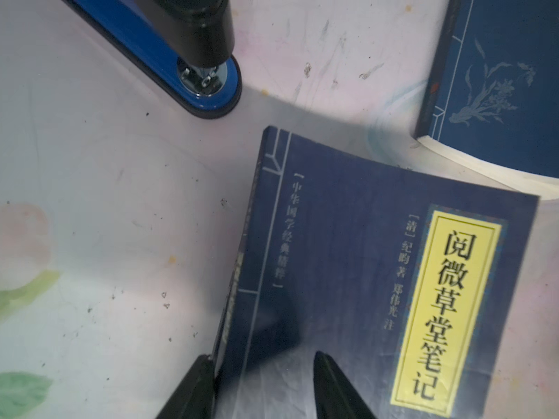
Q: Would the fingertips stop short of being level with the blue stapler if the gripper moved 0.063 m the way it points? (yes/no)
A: yes
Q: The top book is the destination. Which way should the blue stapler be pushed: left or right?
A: right
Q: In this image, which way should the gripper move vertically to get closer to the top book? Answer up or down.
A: up
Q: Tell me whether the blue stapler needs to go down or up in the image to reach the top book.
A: down
